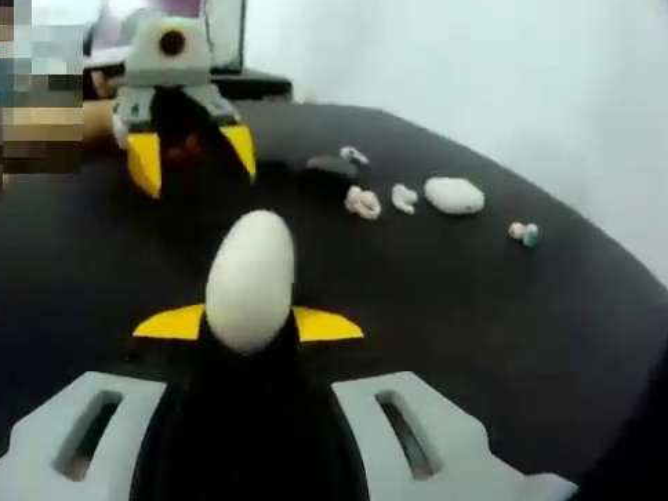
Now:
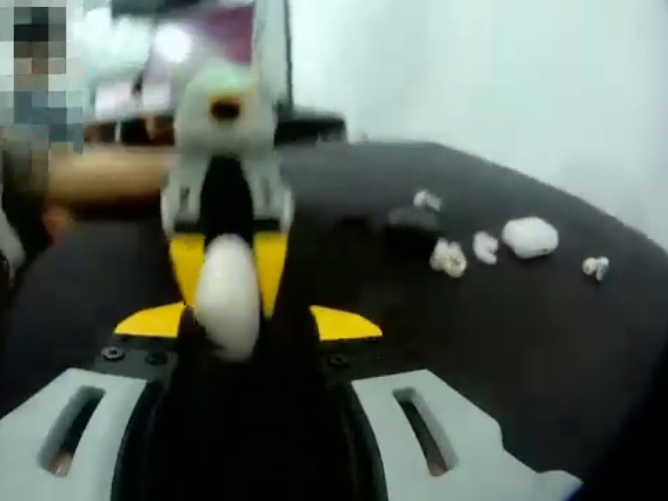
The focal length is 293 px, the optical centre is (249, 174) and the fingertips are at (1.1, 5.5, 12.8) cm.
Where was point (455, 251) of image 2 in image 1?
[369, 197]
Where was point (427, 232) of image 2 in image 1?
[343, 178]
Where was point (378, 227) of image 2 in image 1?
[297, 169]
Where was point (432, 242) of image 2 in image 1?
[346, 186]
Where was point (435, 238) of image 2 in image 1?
[350, 183]
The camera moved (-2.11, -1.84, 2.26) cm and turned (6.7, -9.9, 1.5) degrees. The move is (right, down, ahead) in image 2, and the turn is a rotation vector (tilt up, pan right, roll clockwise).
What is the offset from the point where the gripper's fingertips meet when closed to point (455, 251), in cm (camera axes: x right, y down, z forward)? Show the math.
Match in image 1: (369, 197)
Lens distortion: too large to triangulate
Estimated depth ≈ 17.0 cm
Right of the camera ≈ 15.1 cm
Down from the camera ≈ 5.6 cm
Offset = (right, down, depth) - fingertips = (15.1, 5.6, 17.0) - (1.1, 5.5, 12.8) = (14.0, 0.1, 4.2) cm
Between the fingers? no
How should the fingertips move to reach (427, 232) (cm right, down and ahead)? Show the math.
Match in image 1: (343, 178)
Lens distortion: too large to triangulate
Estimated depth ≈ 19.6 cm
Right of the camera ≈ 13.9 cm
Down from the camera ≈ 4.6 cm
Offset = (right, down, depth) - fingertips = (13.9, 4.6, 19.6) - (1.1, 5.5, 12.8) = (12.8, -0.9, 6.8) cm
Between the fingers? no
